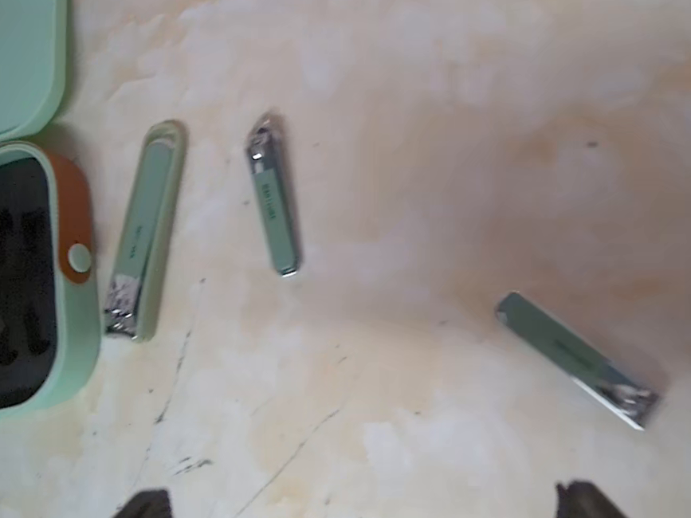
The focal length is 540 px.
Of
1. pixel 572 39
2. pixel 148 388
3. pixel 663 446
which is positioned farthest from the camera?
pixel 148 388

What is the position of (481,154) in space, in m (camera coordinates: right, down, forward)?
(0.053, -0.038, 0.205)

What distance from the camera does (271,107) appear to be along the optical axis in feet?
0.762

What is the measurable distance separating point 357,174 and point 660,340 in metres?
0.122

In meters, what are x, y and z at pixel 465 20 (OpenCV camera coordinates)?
(0.049, -0.091, 0.215)

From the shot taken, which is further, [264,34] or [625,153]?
[264,34]

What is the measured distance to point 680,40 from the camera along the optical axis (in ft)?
0.631

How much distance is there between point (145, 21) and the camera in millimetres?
257

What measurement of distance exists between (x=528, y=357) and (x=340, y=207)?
88 millimetres

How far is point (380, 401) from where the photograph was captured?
0.662ft

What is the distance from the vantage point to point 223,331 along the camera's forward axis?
0.222m

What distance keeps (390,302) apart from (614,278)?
3.14 inches

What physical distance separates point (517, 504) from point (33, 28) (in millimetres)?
296

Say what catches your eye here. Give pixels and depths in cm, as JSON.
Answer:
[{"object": "small clipper", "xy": [583, 364], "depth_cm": 18.3}]

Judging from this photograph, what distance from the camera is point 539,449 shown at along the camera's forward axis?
0.186 meters

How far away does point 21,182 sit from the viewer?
9.62 inches

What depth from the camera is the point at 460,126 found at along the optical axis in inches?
8.23
